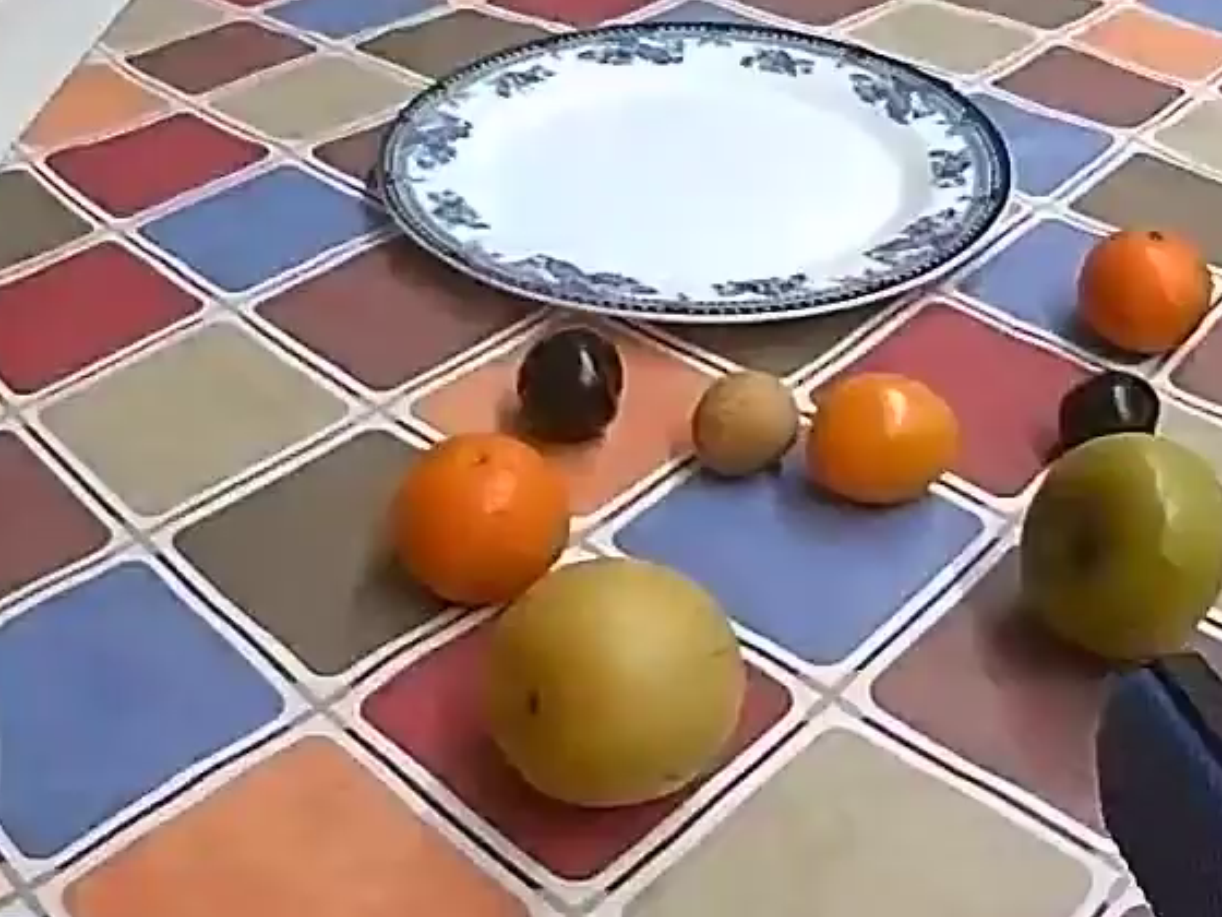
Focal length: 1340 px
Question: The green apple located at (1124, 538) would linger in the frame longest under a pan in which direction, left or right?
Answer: Right

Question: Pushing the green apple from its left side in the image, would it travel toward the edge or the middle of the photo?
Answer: The edge

